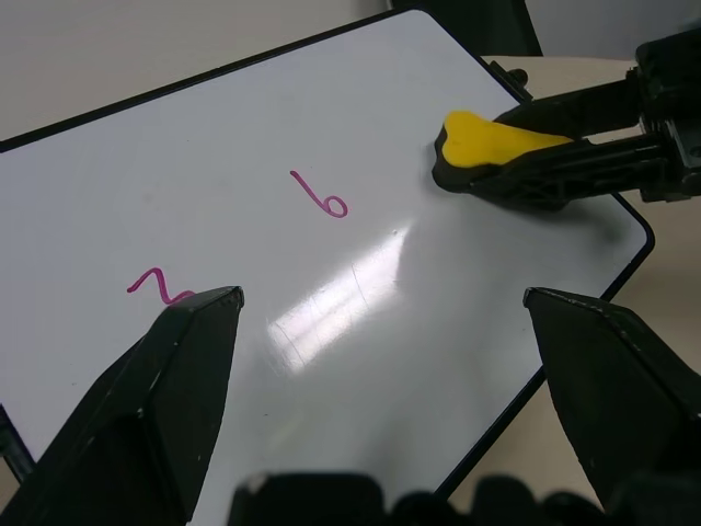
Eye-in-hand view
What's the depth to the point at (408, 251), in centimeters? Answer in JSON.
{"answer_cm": 19}
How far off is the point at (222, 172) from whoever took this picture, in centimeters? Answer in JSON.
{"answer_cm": 18}
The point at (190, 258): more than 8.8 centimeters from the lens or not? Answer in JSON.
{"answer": true}
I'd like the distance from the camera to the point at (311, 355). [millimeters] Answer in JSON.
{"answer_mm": 156}
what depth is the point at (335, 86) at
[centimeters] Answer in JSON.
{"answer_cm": 22}
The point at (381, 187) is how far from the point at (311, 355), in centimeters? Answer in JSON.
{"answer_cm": 9}
